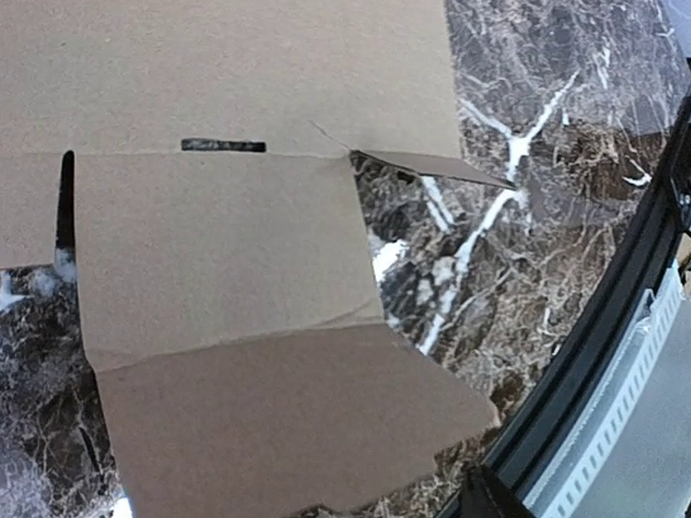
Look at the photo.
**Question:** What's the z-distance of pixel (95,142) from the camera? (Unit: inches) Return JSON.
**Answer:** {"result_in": 4.6}

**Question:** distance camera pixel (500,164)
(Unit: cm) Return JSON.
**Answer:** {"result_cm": 20.7}

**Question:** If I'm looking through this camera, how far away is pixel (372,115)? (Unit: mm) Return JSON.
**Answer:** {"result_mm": 168}

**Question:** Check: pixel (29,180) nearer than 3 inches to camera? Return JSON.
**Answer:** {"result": false}

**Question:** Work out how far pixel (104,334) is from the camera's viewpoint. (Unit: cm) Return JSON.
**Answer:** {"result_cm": 11.5}

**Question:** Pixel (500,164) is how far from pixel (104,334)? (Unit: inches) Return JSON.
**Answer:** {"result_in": 7.5}

